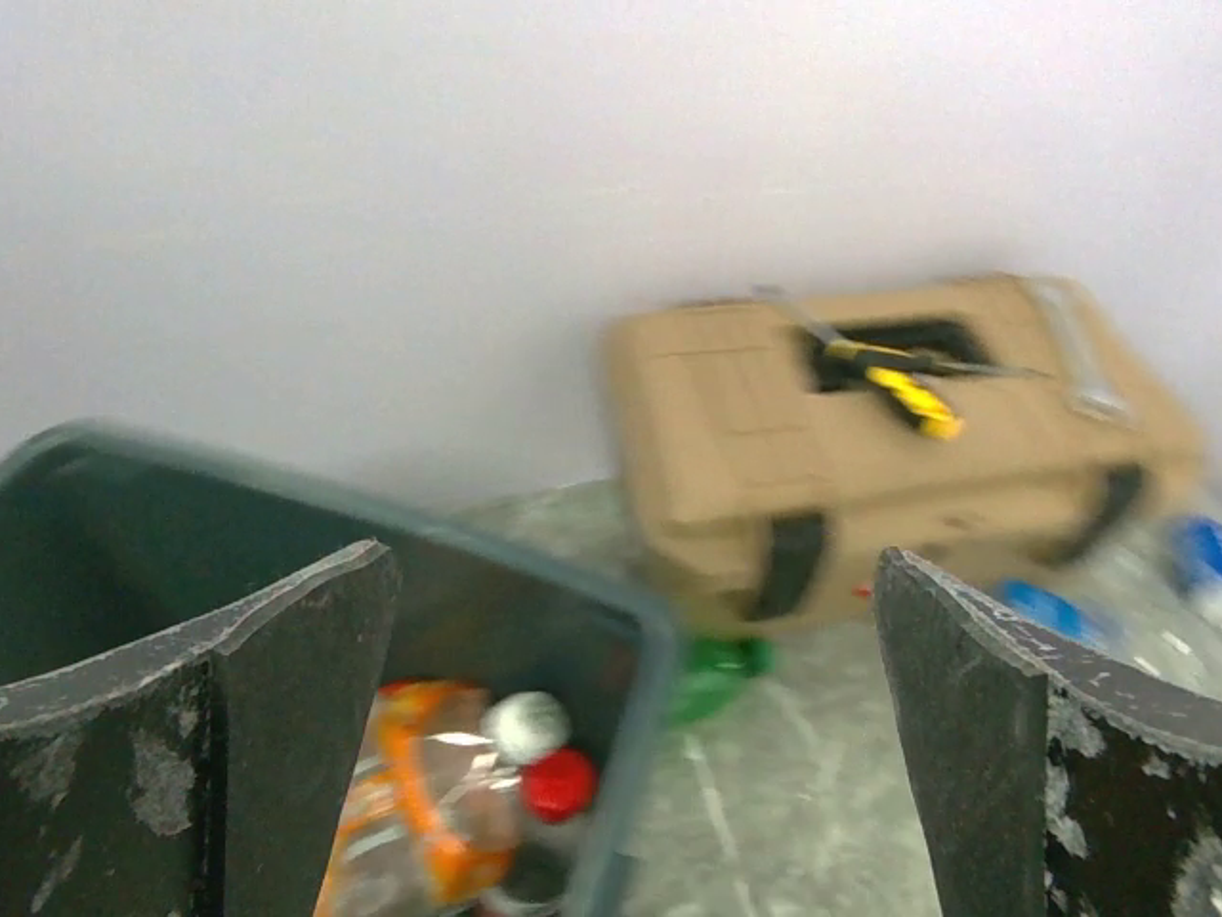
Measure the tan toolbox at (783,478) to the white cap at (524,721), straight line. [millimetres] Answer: 238
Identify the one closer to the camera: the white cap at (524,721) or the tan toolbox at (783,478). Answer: white cap
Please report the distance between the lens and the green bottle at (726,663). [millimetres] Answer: 659
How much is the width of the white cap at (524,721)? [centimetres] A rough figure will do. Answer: 4
